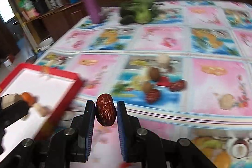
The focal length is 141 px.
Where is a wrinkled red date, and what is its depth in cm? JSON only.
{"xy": [105, 112], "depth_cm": 11.4}
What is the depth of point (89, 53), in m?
0.374
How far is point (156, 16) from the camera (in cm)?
43.7
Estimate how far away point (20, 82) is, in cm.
35.4
